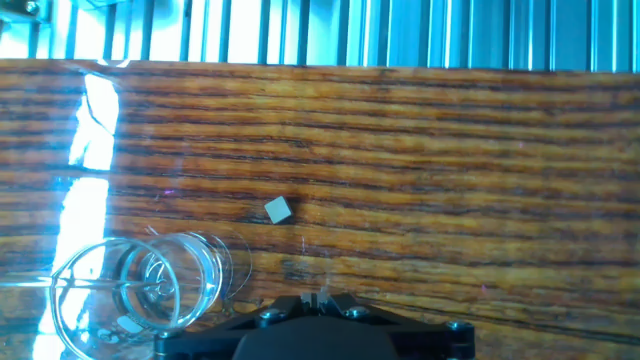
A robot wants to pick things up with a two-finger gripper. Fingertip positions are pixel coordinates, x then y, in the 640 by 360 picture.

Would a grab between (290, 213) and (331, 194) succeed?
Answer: No

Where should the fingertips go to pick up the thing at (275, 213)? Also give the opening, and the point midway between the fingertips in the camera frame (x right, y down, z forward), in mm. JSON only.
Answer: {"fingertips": [[261, 221], [298, 198]], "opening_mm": 42, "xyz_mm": [-41, 33, 434]}

